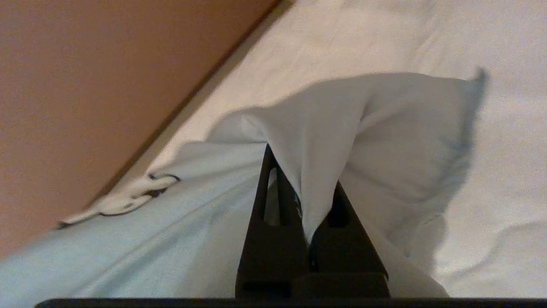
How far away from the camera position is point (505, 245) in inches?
15.64

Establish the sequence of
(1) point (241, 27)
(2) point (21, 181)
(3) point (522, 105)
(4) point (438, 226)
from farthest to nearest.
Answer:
(1) point (241, 27) > (2) point (21, 181) > (3) point (522, 105) > (4) point (438, 226)

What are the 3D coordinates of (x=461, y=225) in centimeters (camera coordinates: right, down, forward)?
(29.1, 10.8, 42.6)

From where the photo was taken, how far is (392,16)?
75.3cm

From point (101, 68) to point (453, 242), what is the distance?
137.4 cm

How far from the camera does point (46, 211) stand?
1.195 m

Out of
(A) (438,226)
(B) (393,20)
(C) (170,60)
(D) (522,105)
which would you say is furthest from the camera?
(C) (170,60)

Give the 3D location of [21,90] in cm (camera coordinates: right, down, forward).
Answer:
(-91.0, -23.6, 98.5)

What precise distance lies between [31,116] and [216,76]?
944mm

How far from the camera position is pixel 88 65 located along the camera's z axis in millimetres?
1140

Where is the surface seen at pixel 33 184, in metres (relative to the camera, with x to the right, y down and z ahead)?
(-0.986, 0.118, 1.122)

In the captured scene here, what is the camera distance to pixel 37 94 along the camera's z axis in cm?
102.8

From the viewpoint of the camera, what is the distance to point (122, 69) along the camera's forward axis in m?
1.261

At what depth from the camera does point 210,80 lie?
1709mm

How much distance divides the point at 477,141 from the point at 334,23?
507mm

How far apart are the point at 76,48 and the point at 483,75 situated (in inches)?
52.70

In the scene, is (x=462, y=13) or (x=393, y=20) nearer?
(x=462, y=13)

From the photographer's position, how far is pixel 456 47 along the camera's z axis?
53.1 cm

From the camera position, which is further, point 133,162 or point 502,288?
point 133,162

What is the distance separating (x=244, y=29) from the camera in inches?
71.64

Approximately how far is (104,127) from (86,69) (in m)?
0.266

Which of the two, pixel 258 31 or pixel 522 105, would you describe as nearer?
pixel 522 105

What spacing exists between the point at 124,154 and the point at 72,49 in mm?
529
